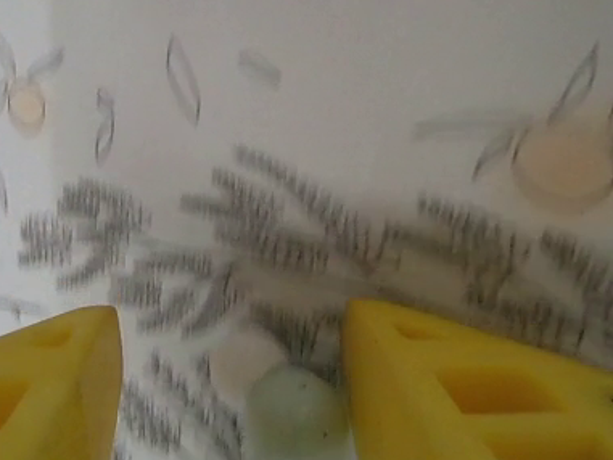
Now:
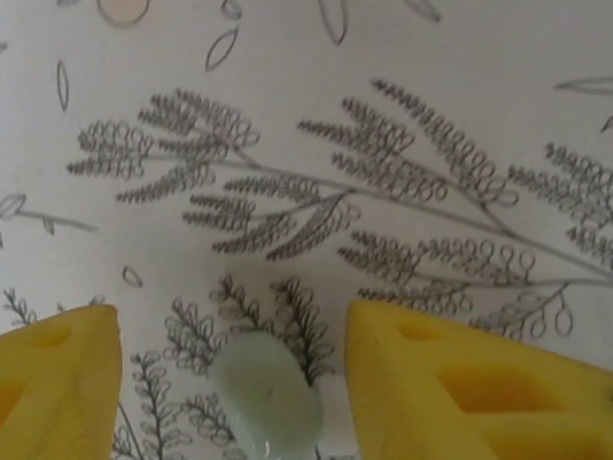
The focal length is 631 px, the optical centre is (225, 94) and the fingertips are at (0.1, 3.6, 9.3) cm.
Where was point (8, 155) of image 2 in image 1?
out of view
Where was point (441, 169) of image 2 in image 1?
[317, 232]
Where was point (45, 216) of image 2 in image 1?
[12, 300]
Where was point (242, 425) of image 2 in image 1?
out of view
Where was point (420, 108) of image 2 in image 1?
[283, 171]
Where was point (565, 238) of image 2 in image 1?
[463, 297]
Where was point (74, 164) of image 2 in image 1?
[22, 255]
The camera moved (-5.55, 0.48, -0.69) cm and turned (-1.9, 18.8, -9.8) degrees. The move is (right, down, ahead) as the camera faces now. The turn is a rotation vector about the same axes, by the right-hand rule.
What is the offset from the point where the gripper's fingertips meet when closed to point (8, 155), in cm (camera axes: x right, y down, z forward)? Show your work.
Same point in image 1: out of view, so can't triangulate
Estimated depth ≈ 11.3 cm
Right of the camera = (x - centre x) × depth / focal length = (8 - 225) × 11.3 / 631 = -3.9 cm
Down from the camera = (y - centre y) × depth / focal length = (155 - 94) × 11.3 / 631 = 1.1 cm
Offset = (right, down, depth) - fingertips = (-3.9, 1.1, 11.3) - (0.1, 3.6, 9.3) = (-4.0, -2.5, 2.0) cm
Would closing now pinch that exact spot? no
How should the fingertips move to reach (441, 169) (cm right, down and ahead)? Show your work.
Same point in image 1: (317, 232)
Lens distortion: small
Corrected for the turn = (317, 232) rotated by (1.9, -18.8, 9.8) degrees = (86, 207)
Shift in x = 86 - 441 = -355 px
Pixels from centre = 86 - 225 = -139 px
Depth = (focal length × move right - pixels from centre × move ahead) / shift = (631 × (-5.55) - (-139) × (-0.69)) / (-355) = (-3502.05 - 95.91) / (-355) = -3597.96 / (-355) = 10.1 cm
Right of the camera = (x - centre x) × depth / focal length = (441 - 225) × 10.1 / 631 = 3.5 cm
Down from the camera = (y - centre y) × depth / focal length = (169 - 94) × 10.1 / 631 = 1.2 cm
Offset = (right, down, depth) - fingertips = (3.5, 1.2, 10.1) - (0.1, 3.6, 9.3) = (3.4, -2.4, 0.8) cm
Would closing now pinch that exact spot? no
